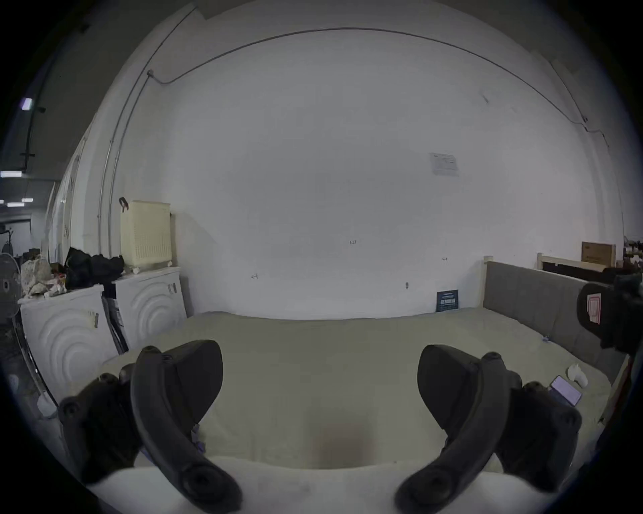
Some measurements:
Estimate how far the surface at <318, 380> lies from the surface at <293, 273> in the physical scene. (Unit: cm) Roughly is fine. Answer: 71 cm or so.
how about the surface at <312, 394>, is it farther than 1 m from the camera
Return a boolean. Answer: false
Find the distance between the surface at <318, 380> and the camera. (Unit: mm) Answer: I'd say 562 mm.
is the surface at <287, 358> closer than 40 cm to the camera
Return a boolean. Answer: false
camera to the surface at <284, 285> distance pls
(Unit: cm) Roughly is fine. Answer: It's about 118 cm away.
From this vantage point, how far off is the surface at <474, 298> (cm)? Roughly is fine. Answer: Its depth is about 104 cm.
